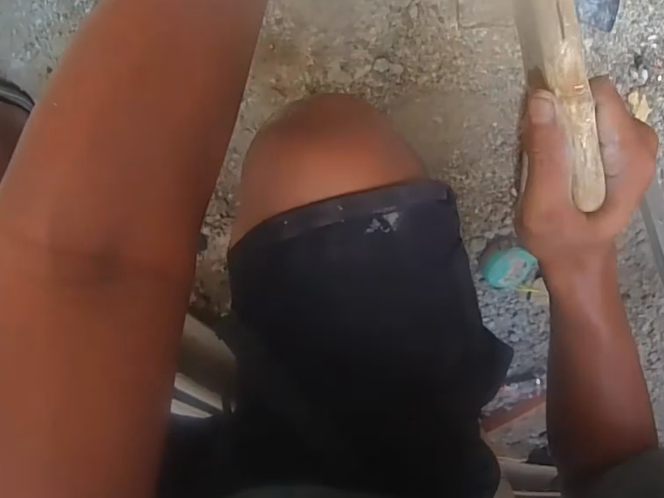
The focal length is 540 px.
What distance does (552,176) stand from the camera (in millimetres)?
234

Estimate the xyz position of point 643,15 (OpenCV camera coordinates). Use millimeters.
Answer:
(328, -242, 462)

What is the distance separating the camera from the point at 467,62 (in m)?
0.498

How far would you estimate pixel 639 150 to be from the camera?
0.736 feet

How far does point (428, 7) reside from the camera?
1.523 feet

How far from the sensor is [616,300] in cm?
31.2

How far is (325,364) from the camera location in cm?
36.1

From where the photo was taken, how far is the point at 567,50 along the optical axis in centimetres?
21.1

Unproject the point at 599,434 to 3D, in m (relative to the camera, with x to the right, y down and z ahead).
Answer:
(0.182, 0.140, 0.334)

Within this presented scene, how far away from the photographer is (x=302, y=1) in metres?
0.467

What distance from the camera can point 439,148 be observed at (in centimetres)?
56.5

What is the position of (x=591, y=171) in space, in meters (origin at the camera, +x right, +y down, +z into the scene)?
(0.123, -0.035, 0.233)
